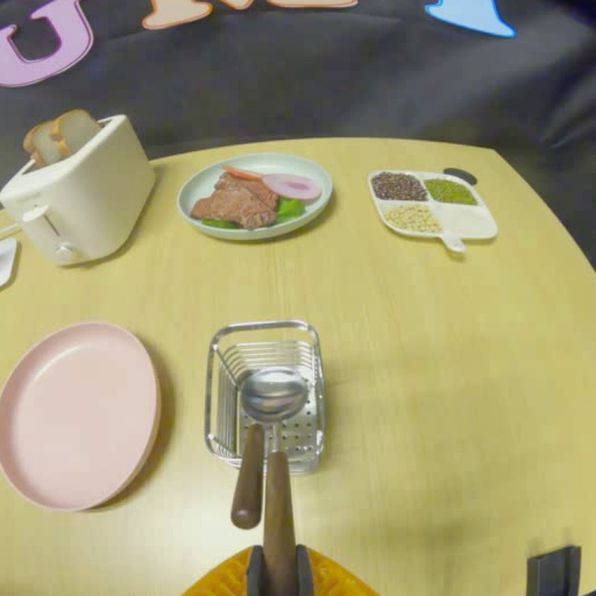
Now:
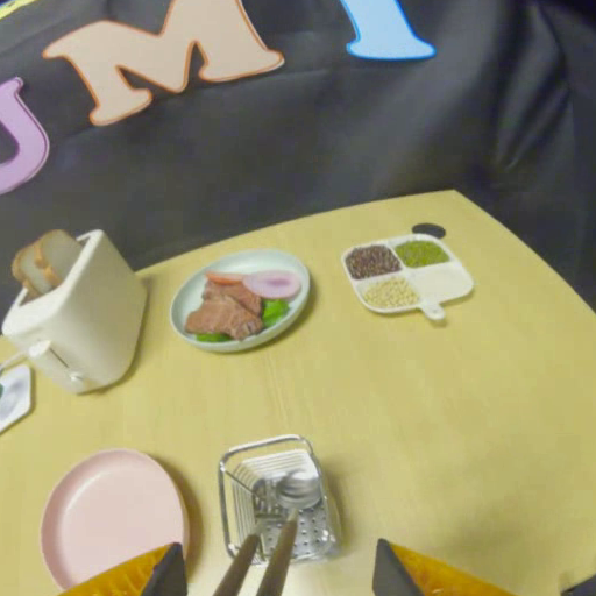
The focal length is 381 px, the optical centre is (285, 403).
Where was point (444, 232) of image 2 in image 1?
[476, 180]
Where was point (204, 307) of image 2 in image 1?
[215, 196]
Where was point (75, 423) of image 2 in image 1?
[55, 294]
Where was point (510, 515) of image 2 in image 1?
[492, 455]
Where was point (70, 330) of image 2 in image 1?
[71, 199]
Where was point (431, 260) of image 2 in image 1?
[458, 200]
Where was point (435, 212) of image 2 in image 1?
[471, 163]
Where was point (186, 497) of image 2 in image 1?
[163, 378]
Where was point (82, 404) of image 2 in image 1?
[65, 276]
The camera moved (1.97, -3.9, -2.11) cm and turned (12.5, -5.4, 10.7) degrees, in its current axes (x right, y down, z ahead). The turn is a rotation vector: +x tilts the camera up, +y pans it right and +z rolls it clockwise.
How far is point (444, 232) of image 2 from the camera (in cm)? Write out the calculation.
In image 1: (476, 180)
Lens distortion: too large to triangulate
Depth by eye ≈ 53.1 cm
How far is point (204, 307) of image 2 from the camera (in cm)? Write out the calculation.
In image 1: (215, 196)
Lens distortion: too large to triangulate
Depth by eye ≈ 49.6 cm
